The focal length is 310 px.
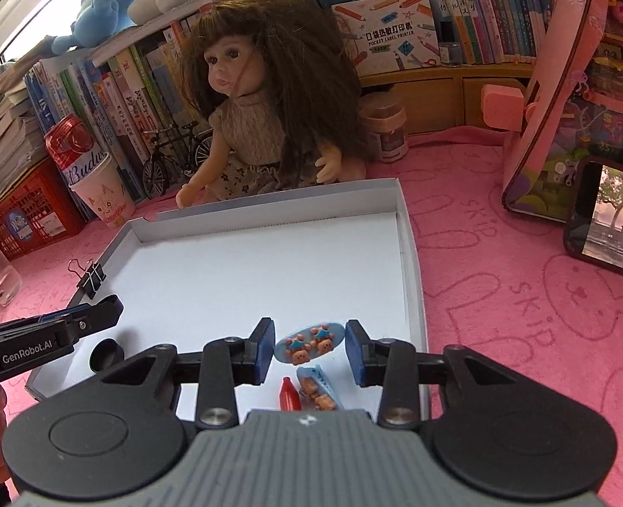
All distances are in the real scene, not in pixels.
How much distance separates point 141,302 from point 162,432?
0.834ft

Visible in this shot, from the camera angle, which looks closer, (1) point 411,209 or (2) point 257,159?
(1) point 411,209

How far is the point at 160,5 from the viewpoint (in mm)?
289

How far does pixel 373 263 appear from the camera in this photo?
23.4 centimetres

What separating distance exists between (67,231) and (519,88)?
0.745m

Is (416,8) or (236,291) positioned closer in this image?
(236,291)

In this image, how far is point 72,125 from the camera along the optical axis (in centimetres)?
30.8

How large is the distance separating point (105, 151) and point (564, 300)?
1.858ft

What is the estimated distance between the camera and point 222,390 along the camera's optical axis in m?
0.067

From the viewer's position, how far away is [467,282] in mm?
202

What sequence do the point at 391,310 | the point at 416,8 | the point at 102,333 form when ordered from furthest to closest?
the point at 416,8
the point at 102,333
the point at 391,310

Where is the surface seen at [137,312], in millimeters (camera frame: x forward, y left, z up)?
(255, 160, -55)

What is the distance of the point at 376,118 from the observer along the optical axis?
310 mm

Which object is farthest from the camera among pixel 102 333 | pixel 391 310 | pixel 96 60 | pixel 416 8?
pixel 96 60

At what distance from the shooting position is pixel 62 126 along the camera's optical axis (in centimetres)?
29.7

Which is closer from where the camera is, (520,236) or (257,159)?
(520,236)

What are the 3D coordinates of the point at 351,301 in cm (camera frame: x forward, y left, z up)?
(21.4, -2.7, -3.3)

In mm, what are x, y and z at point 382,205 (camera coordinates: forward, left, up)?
(267, -61, 42)

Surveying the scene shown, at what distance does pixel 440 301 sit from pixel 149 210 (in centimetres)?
40.3

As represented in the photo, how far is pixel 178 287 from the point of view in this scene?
0.268 meters

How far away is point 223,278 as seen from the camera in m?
0.262

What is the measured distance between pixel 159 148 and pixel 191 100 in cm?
12.5

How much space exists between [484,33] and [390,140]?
0.690 ft
